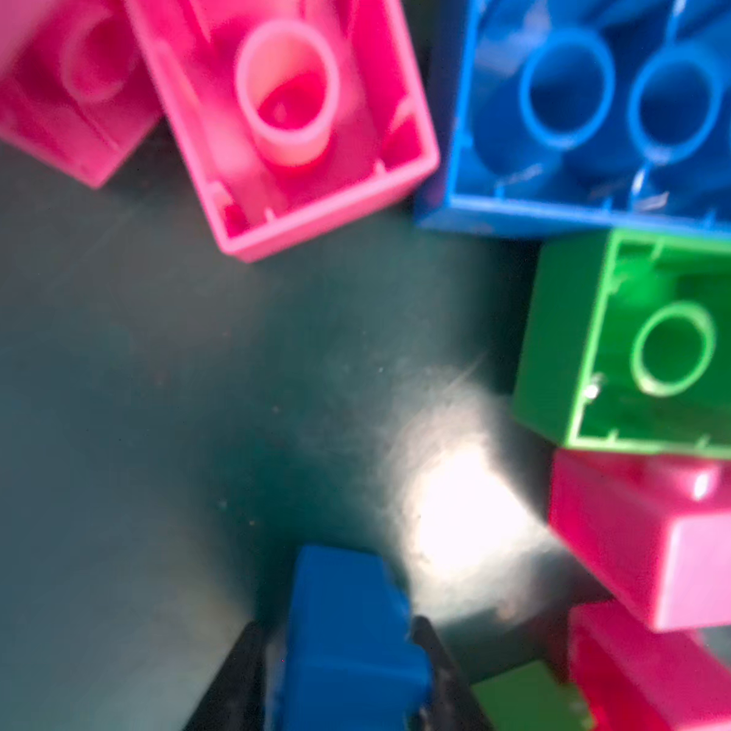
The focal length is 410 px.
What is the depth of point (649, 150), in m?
0.061
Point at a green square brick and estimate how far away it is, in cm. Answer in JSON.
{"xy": [657, 315], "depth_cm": 6.7}
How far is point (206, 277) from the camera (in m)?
0.080
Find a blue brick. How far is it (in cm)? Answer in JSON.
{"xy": [722, 128], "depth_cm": 6.2}
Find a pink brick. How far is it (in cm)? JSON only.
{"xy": [710, 544], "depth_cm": 6.6}
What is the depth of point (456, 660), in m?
0.105
